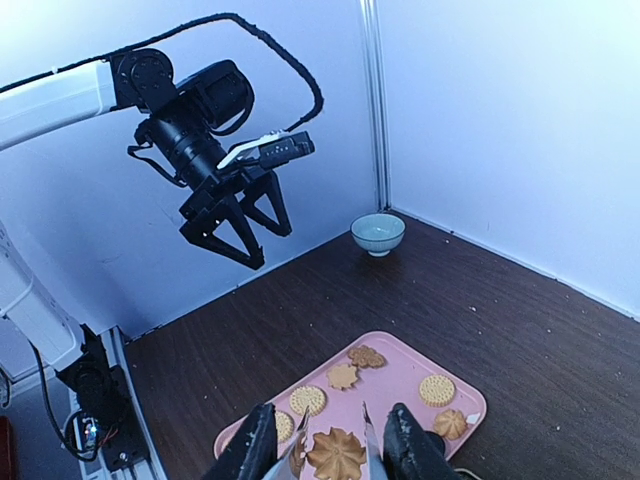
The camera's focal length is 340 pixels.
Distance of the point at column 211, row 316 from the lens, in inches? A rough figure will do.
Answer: 23 in or so.
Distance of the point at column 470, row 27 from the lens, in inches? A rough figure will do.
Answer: It's about 20 in away.
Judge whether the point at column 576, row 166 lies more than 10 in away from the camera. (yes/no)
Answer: Yes.
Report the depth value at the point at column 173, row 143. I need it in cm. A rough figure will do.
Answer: The point at column 173, row 143 sits about 32 cm away.
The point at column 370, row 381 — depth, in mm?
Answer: 439 mm, roughly.
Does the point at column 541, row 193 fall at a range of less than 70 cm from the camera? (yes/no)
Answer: Yes.
